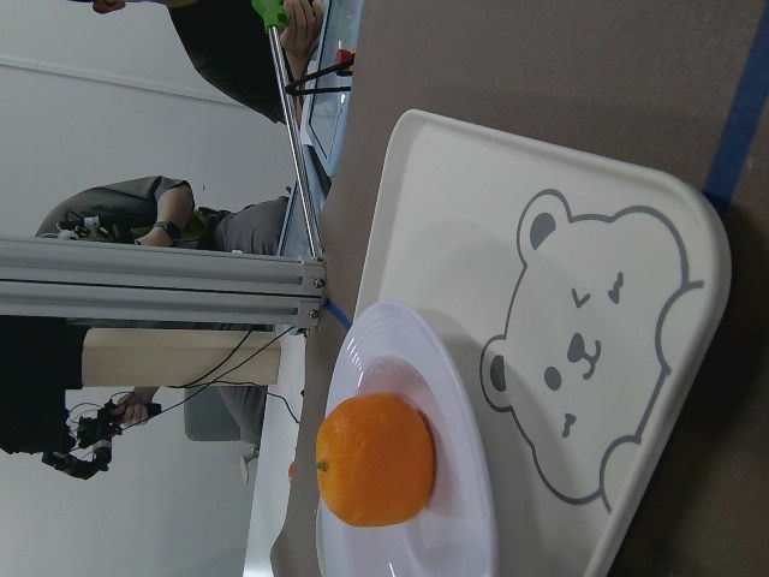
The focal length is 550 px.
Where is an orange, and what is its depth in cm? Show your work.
Pixel: (375, 451)
Edge pixels: (375, 393), (375, 525)
Span in pixels = 525 − 393 = 132 px
Actual span ≈ 6.5 cm
Distance = focal length × actual span ÷ span in pixels = 550 × 6.5 ÷ 132 = 27.1 cm
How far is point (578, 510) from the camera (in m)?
0.206
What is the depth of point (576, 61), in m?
0.227
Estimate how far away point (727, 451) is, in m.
0.157
